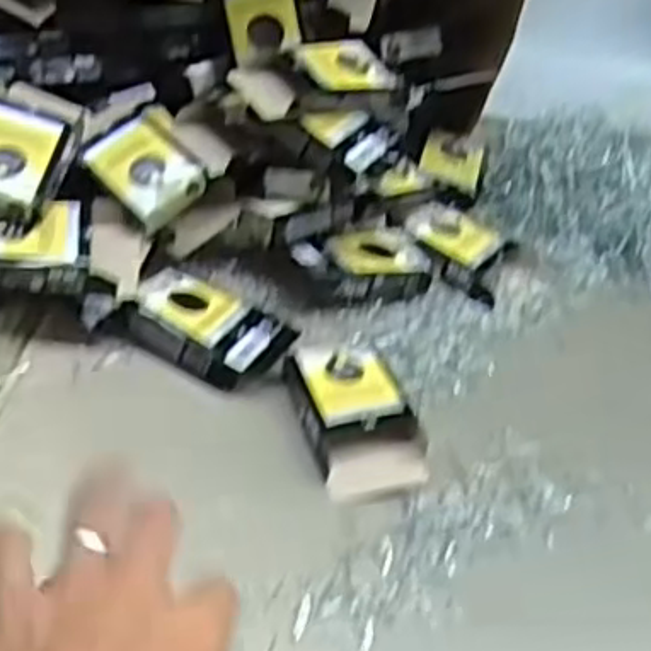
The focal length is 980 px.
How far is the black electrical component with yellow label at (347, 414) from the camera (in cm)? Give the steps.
Edge pixels: (315, 345), (375, 497)
True size: about 9.3 cm
Size in pixels = sqrt((375 - 315)^2 + (497 - 345)^2) = 163 px
Depth = focal length * true size / size in pixels = 980 * 9.3 / 163 = 55.9 cm
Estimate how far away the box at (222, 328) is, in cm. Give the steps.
Edge pixels: (139, 286), (278, 360)
True size: about 9.6 cm
Size in pixels = sqrt((278 - 139)^2 + (360 - 286)^2) = 157 px
Depth = focal length * true size / size in pixels = 980 * 9.6 / 157 = 59.9 cm
